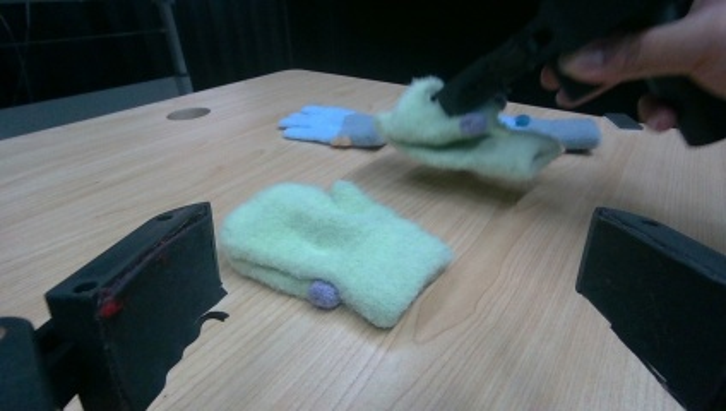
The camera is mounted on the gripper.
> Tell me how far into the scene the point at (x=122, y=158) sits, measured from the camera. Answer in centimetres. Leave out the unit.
33.6
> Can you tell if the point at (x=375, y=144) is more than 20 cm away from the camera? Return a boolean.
true
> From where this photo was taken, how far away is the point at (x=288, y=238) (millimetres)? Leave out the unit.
190
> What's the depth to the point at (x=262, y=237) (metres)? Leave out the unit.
0.190
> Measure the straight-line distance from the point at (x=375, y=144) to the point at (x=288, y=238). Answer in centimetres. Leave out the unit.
16.4
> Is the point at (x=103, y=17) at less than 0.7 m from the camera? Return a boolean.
false
